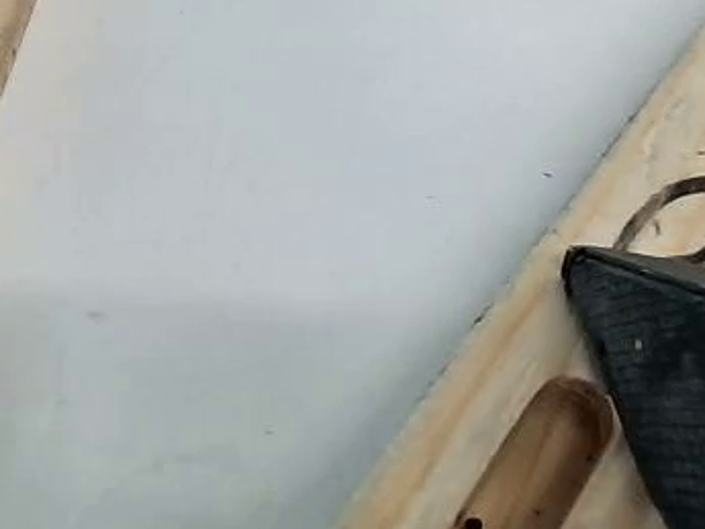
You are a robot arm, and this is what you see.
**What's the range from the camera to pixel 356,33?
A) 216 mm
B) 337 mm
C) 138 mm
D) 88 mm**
C) 138 mm

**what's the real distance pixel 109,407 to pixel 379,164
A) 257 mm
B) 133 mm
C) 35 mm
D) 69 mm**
D) 69 mm

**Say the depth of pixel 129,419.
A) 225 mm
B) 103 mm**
B) 103 mm

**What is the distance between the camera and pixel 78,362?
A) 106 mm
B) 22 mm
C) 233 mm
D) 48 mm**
A) 106 mm

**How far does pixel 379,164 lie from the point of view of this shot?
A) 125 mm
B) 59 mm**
A) 125 mm

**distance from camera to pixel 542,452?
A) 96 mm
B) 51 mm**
A) 96 mm

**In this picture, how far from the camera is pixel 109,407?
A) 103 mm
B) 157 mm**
A) 103 mm

